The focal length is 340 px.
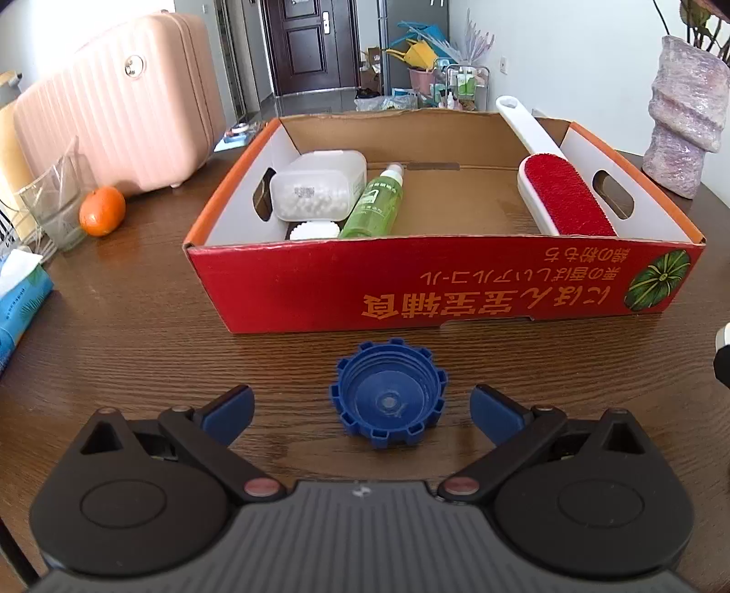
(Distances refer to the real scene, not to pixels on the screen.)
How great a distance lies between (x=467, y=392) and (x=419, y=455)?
44mm

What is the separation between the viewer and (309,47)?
3.43m

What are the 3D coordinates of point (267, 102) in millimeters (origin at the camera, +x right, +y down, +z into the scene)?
(-1208, -2529, 3630)

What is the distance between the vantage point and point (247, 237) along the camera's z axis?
0.21m

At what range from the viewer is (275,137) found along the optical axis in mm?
290

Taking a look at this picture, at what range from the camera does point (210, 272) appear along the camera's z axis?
163 millimetres

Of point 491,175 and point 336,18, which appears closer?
point 491,175

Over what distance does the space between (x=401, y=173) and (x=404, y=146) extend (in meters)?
0.06

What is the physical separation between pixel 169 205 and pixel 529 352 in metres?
0.40

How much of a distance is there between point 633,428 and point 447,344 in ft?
0.42

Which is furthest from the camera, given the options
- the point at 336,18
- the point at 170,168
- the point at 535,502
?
the point at 336,18

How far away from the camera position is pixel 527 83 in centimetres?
112.6

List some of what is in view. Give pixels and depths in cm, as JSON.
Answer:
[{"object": "blue cap", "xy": [388, 394], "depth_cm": 15.9}]

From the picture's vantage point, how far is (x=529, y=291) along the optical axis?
17.5cm

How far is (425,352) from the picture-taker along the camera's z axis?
0.17 metres

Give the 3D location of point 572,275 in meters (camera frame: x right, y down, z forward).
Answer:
(0.117, -0.016, 0.164)

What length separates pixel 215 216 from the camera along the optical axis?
0.18 m

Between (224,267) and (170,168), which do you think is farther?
(170,168)
